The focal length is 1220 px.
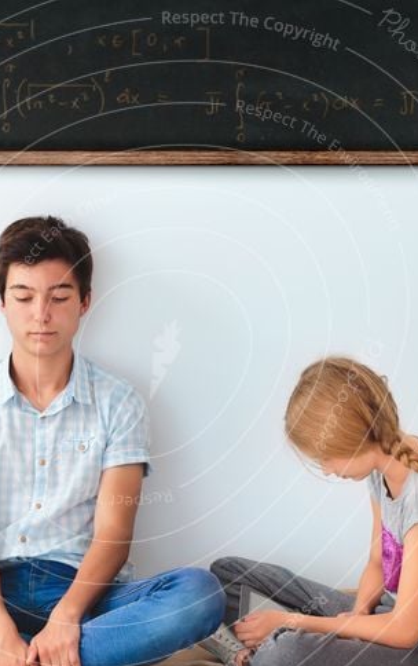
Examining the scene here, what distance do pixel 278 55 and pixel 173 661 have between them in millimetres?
1215

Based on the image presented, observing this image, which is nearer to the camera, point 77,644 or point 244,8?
point 77,644

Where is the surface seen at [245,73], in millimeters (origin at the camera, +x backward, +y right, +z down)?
(-2458, 71, -512)

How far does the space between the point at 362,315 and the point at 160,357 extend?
1.40ft

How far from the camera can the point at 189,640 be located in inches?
81.6

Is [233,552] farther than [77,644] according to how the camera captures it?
Yes

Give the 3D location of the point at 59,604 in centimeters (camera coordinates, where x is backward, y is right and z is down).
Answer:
(-211, -26, 47)

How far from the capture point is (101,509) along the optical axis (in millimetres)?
2246

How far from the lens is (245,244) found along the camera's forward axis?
2.52 meters

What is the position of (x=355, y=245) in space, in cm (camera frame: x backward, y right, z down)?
(-254, 30, -18)

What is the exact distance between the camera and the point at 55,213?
2477 millimetres

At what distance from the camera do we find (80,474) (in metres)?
2.29

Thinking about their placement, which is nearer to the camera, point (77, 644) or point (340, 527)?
point (77, 644)

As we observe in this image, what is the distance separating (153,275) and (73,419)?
37 centimetres

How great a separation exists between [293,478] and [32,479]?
23.2 inches

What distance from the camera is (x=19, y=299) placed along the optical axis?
2302 mm

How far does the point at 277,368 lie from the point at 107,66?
696 millimetres

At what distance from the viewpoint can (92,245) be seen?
2.50 m

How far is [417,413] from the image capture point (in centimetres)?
259

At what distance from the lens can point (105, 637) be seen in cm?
205

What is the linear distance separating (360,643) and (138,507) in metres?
0.63
